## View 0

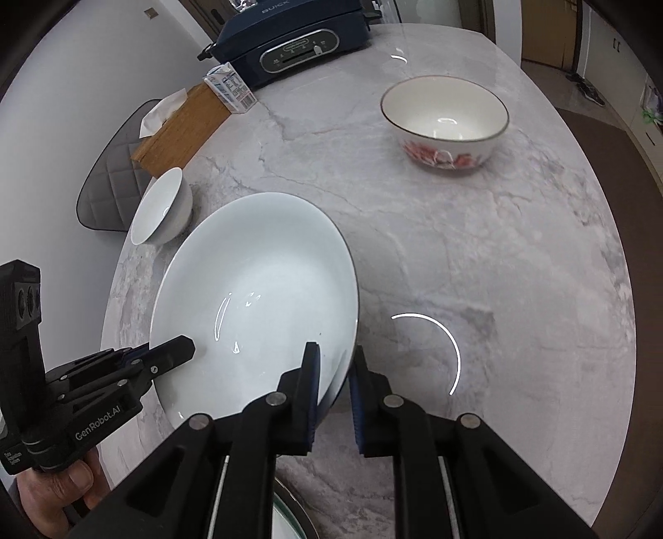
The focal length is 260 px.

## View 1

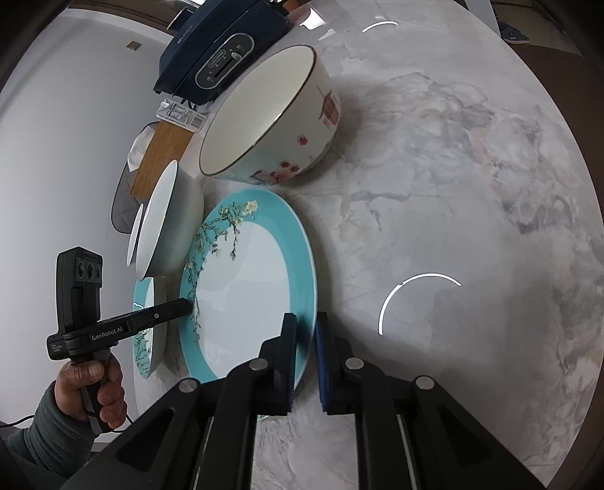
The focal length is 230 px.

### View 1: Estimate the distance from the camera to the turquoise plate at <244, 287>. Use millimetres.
Around 180 millimetres.

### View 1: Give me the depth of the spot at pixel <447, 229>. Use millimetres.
That's 105 millimetres.

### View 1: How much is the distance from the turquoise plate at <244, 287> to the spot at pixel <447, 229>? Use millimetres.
Just about 149 millimetres.

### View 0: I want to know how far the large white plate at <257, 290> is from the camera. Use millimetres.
Roughly 179 millimetres from the viewpoint.

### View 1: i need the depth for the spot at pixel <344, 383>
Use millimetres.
That's 72 millimetres.

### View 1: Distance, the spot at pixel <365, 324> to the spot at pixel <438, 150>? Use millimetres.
Just about 114 millimetres.

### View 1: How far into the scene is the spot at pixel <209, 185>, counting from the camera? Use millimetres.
Roughly 285 millimetres.

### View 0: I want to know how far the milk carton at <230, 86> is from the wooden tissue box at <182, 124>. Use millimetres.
They're about 112 millimetres apart.

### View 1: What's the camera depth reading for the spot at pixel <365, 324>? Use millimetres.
Maybe 124 millimetres.

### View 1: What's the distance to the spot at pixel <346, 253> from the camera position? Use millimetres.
About 141 millimetres.

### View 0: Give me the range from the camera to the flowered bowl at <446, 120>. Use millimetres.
Close to 219 millimetres.

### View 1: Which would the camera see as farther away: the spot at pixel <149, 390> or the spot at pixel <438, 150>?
It would be the spot at pixel <149, 390>.

